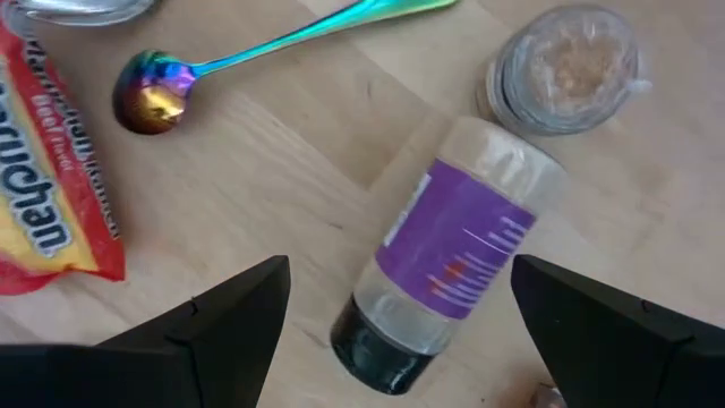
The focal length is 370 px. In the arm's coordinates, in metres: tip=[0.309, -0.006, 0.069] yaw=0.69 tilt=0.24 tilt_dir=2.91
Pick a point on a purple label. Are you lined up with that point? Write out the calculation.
Purple label: pixel (454, 238)
Spot straight below the gripper: (404, 239)
Gap right in the picture ≈ 0.018 m
Gap up in the picture ≈ 0.002 m
Picture right, in the arm's axes = (cos(yaw), sin(yaw)) = (cos(0.69), sin(0.69)) = (0.771, 0.637)
Picture up, in the arm's axes = (-sin(yaw), cos(yaw)) = (-0.637, 0.771)
Move = gap right × picture right + gap up × picture up = 0.018 × (0.771, 0.637) + 0.002 × (-0.637, 0.771) = (0.013, 0.013) m
Target = tip + move = (0.309, -0.006) + (0.013, 0.013) = (0.322, 0.007) m
Distance to move = √(0.013² + 0.013²) = 0.018 m
Lined up (within 0.02 m)? 0.018 < 0.02, so yes
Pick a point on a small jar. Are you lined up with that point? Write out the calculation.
Small jar: pixel (560, 83)
Spot straight below the gripper: (404, 239)
Gap right in the picture ≈ 0.045 m
Gap up in the picture ≈ 0.054 m
Picture right, in the arm's axes = (cos(yaw), sin(yaw)) = (cos(0.69), sin(0.69)) = (0.771, 0.637)
Picture up, in the arm's axes = (-sin(yaw), cos(yaw)) = (-0.637, 0.771)
Move = gap right × picture right + gap up × picture up = 0.045 × (0.771, 0.637) + 0.054 × (-0.637, 0.771) = (0.000, 0.070) m
Target = tip + move = (0.309, -0.006) + (0.000, 0.070) = (0.309, 0.064) m
Distance to move = √(0.000² + 0.070²) = 0.070 m
Lined up (within 0.02 m)? 0.070 ≥ 0.02, so no
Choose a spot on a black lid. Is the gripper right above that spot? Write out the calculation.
Black lid: pixel (386, 366)
Spot straight below the gripper: (404, 239)
Gap right in the picture ≈ -0.006 m
Gap up in the picture ≈ -0.051 m
Picture right, in the arm's axes = (cos(yaw), sin(yaw)) = (cos(0.69), sin(0.69)) = (0.771, 0.637)
Picture up, in the arm's axes = (-sin(yaw), cos(yaw)) = (-0.637, 0.771)
Move = gap right × picture right + gap up × picture up = -0.006 × (0.771, 0.637) + (-0.051) × (-0.637, 0.771) = (0.028, -0.043) m
Target = tip + move = (0.309, -0.006) + (0.028, -0.043) = (0.337, -0.049) m
Distance to move = √(0.028² + (-0.043)²) = 0.051 m
Lined up (within 0.02 m)? 0.051 ≥ 0.02, so no
